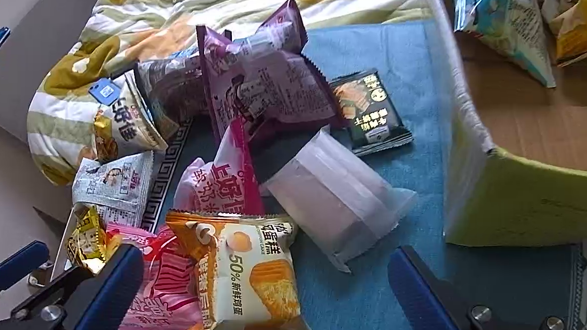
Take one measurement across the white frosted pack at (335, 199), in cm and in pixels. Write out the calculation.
Physical size ≈ 6.4 cm
Opposite edges: (303, 230), (369, 167)
Size in pixels = √((369 − 303)² + (230 − 167)²) = 91 px
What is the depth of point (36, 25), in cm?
88.8
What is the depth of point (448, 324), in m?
0.06
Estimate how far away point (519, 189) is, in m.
0.08
